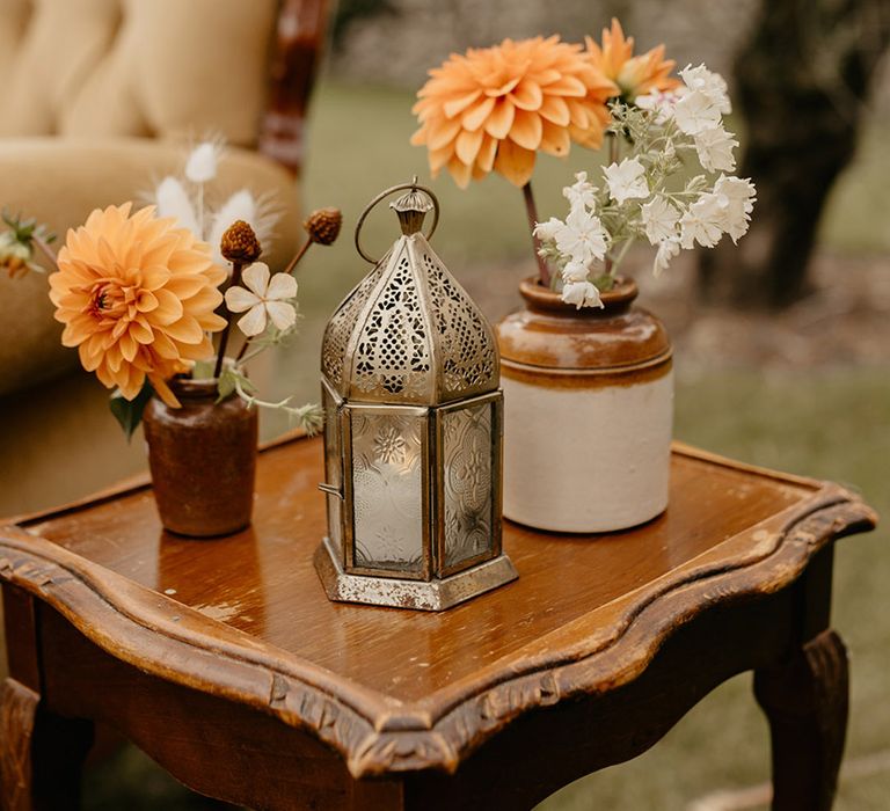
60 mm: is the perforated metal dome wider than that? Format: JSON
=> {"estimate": true}
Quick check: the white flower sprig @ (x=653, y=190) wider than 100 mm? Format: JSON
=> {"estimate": false}
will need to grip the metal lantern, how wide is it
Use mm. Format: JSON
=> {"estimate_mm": 89}
